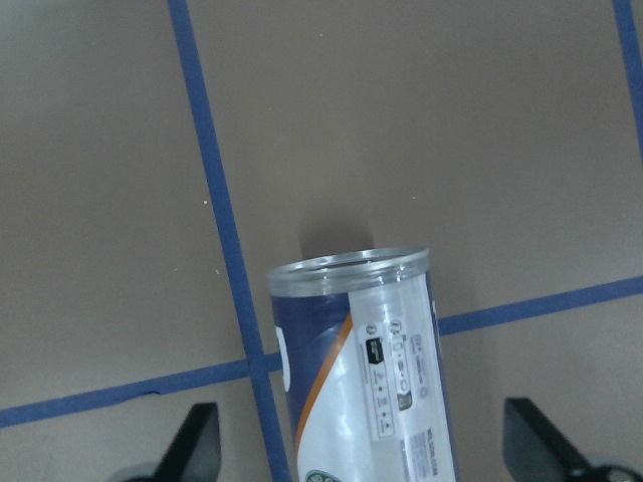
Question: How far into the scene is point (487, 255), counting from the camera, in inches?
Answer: 10.2

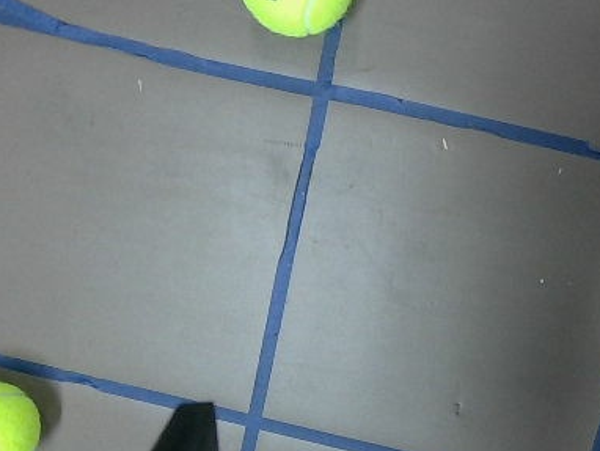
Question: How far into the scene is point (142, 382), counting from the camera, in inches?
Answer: 20.9

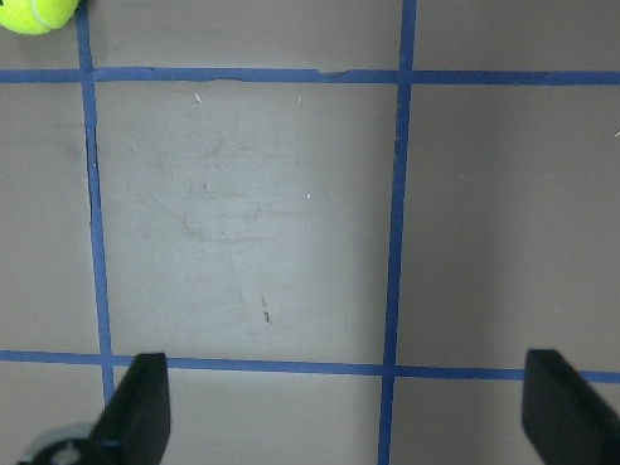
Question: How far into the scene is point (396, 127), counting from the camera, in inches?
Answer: 17.3

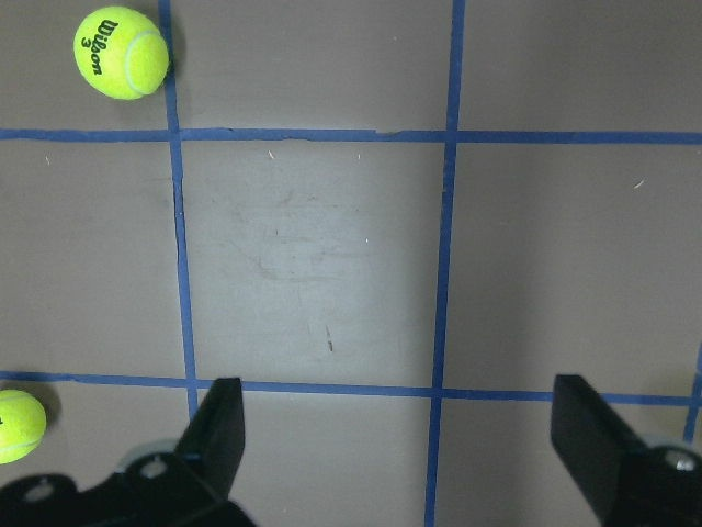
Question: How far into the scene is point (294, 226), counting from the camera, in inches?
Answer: 18.0

